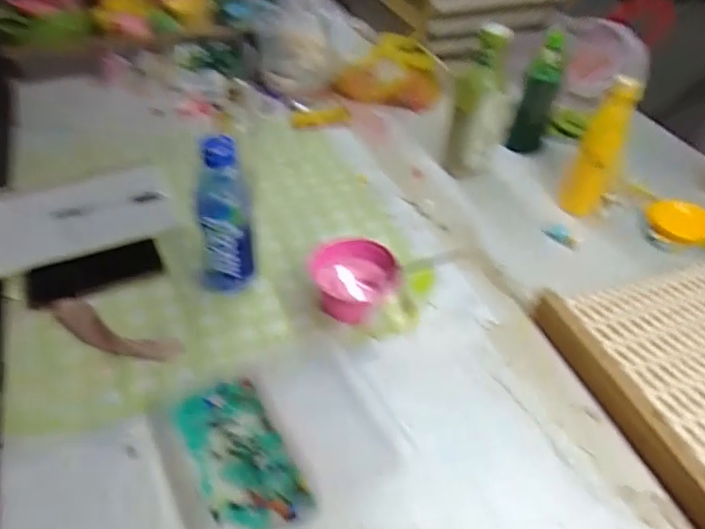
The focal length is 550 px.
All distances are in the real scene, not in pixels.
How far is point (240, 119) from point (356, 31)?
0.44m

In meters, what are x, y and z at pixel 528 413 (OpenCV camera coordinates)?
(0.200, 0.170, 0.625)

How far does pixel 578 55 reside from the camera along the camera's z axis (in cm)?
116.8

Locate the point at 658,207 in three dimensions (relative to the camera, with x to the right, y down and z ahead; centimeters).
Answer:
(51.3, -9.6, 91.7)

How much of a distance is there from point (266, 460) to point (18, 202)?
0.56 metres

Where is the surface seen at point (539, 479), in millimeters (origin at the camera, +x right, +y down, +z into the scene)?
(194, 224, 571)

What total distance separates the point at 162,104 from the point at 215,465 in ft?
2.38

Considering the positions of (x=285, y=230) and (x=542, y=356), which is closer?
(x=542, y=356)

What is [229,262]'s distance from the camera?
679mm

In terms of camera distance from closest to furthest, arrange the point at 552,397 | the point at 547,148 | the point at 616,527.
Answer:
the point at 616,527, the point at 552,397, the point at 547,148

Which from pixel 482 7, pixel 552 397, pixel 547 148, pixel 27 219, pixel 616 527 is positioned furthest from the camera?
pixel 482 7

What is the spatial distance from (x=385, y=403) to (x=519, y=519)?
0.18m

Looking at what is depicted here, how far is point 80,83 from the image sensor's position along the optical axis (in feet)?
3.47

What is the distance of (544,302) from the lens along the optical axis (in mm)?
707

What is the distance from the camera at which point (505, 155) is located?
1.02m

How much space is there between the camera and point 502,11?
1.25 metres

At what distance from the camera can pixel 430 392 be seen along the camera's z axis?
62.7 cm

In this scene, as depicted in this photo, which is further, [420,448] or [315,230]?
[315,230]

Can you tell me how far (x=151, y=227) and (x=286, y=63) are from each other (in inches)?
18.47

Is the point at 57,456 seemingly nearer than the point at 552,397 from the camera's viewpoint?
Yes

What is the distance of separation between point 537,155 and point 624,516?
2.232ft

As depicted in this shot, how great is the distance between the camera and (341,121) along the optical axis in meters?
1.04

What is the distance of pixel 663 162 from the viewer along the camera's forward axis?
3.347 feet
